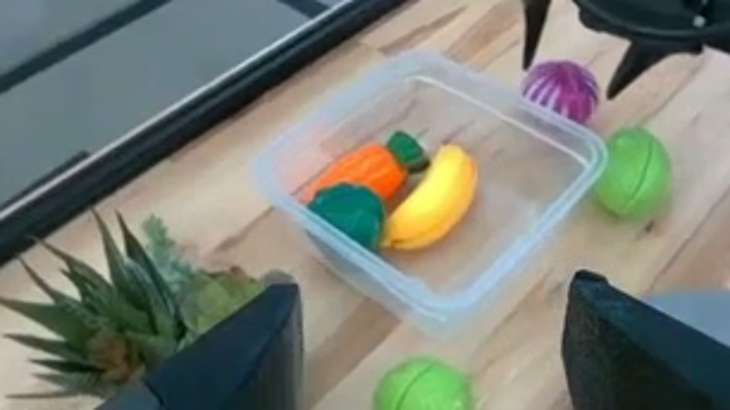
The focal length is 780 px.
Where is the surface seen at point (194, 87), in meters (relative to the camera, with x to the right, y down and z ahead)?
(-0.435, -0.301, 1.948)

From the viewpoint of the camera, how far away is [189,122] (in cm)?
58.4

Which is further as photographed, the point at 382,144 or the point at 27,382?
the point at 382,144

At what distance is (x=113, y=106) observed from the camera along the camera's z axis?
190.5cm

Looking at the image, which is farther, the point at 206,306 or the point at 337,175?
the point at 337,175

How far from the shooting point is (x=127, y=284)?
38.4 centimetres

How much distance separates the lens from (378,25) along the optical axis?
682mm

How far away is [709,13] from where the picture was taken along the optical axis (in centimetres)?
47.4

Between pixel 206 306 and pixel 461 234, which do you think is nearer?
pixel 206 306

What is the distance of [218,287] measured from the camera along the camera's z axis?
40.1 centimetres

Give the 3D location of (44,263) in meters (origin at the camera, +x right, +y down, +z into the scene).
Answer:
(-0.214, 0.039, 0.513)

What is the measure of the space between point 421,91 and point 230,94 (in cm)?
15.1

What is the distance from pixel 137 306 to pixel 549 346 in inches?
9.33

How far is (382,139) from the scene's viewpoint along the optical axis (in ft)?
1.91

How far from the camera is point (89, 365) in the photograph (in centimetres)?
36.5

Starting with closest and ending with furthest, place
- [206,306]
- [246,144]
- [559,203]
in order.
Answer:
1. [206,306]
2. [559,203]
3. [246,144]

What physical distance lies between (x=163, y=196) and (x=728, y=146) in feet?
1.35

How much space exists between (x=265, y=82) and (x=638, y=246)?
0.31 m

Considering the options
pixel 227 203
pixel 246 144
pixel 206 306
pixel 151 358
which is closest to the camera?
pixel 151 358

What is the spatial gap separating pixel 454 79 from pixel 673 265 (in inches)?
7.63

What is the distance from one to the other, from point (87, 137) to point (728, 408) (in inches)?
75.04

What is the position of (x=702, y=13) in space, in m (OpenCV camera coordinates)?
(0.209, -0.120, 0.477)

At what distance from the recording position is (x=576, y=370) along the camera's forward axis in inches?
3.97
